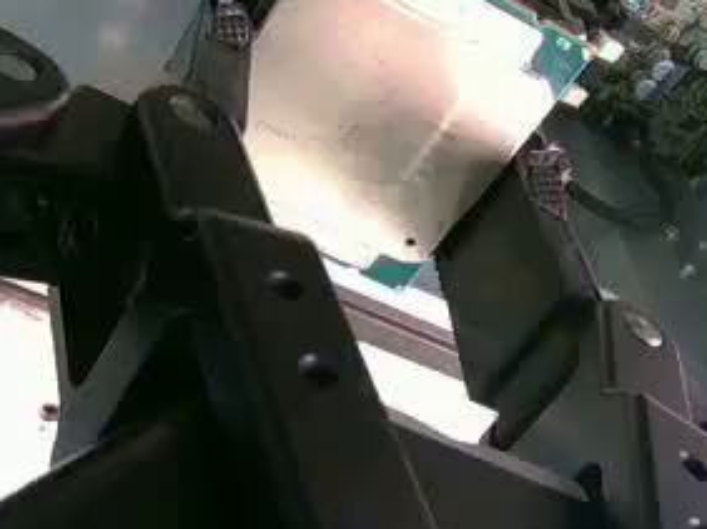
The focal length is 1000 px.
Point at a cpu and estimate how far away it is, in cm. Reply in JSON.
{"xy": [362, 68], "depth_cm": 14.8}
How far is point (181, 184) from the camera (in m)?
0.102
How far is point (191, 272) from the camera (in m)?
0.091
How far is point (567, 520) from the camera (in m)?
0.090
